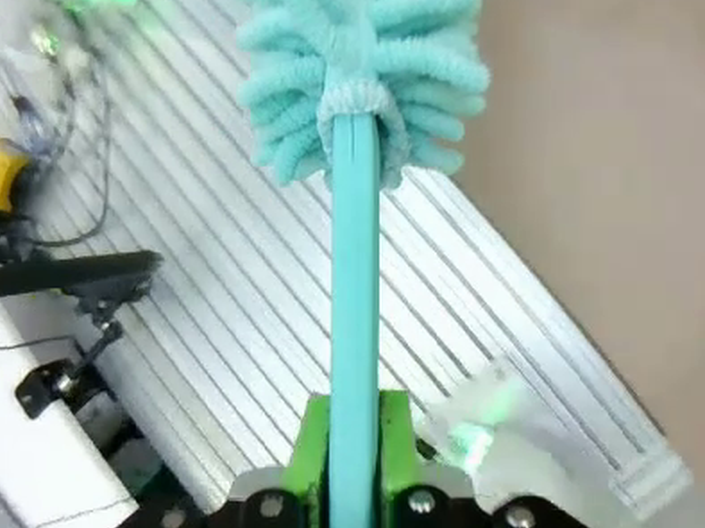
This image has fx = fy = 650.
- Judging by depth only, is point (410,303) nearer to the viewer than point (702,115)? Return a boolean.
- False
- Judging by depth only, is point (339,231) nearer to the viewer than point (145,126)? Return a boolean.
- True
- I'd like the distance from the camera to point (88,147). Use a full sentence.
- Looking through the camera, point (88,147) is about 74.0 centimetres away.
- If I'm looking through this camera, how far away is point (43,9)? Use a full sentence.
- Point (43,9) appears at a camera distance of 65.4 centimetres.
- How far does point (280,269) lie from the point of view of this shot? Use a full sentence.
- Point (280,269) has a depth from the camera of 68.8 centimetres.
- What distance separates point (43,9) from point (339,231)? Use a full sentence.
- The real-world distance between point (43,9) and point (339,231) is approximately 69.8 centimetres.
